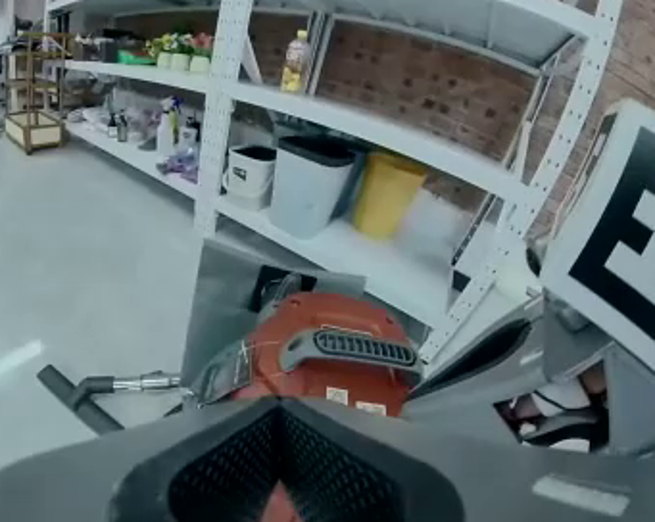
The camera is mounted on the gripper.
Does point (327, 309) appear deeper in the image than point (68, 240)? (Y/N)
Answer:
N
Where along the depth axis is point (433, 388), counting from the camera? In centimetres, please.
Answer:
17 cm
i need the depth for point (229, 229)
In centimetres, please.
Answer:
120 cm
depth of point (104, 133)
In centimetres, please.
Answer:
130 cm
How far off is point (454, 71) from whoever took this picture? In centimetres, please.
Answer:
109 cm
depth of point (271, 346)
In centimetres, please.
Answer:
28 cm
